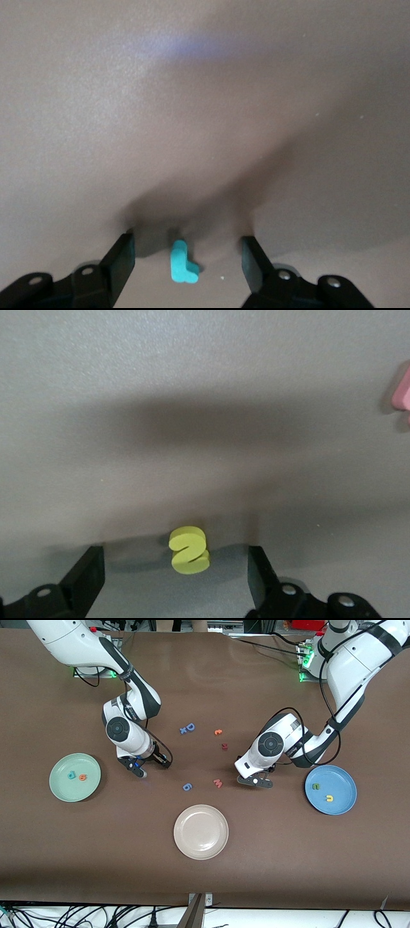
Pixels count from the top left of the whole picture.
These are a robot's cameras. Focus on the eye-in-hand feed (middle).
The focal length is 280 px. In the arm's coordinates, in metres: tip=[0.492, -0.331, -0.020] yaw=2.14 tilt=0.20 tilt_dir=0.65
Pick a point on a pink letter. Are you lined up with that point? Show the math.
Pink letter: pixel (407, 397)
Where the gripper would land: (175, 554)
Offset right in the image: about 0.112 m
Offset up in the image: about 0.091 m
Image right, in the arm's axes = (cos(yaw), sin(yaw)) = (cos(2.14), sin(2.14)) = (-0.539, 0.842)
Image up, in the arm's axes = (-sin(yaw), cos(yaw)) = (-0.842, -0.539)
Move = offset right * image right + offset up * image up = 0.112 * (-0.539, 0.842) + 0.091 * (-0.842, -0.539) = (-0.137, 0.045) m
Goal = tip + move = (0.492, -0.331) + (-0.137, 0.045) = (0.355, -0.286) m
Length of the move = sqrt((-0.137)^2 + 0.045^2) = 0.144 m
Lined up (within 0.02 m)? 0.144 >= 0.02, so no
